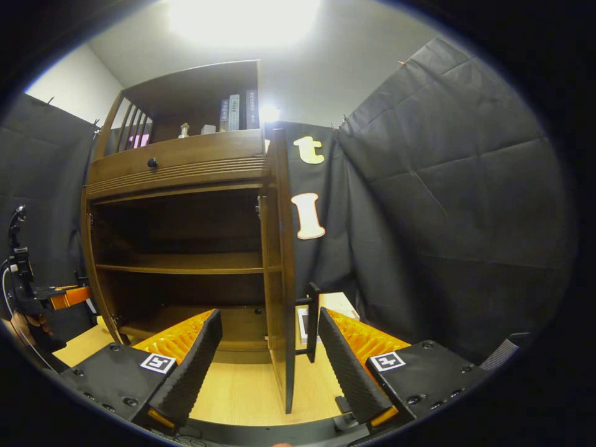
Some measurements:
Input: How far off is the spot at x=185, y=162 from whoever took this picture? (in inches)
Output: The spot at x=185, y=162 sits about 16.4 inches away.
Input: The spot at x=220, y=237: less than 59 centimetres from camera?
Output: No
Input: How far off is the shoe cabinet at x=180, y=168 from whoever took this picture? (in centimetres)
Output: Estimated at 41.2 centimetres.
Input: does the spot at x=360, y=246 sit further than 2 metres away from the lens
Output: No
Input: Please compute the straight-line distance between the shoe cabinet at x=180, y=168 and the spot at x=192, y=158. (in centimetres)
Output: Just about 4.0 centimetres.
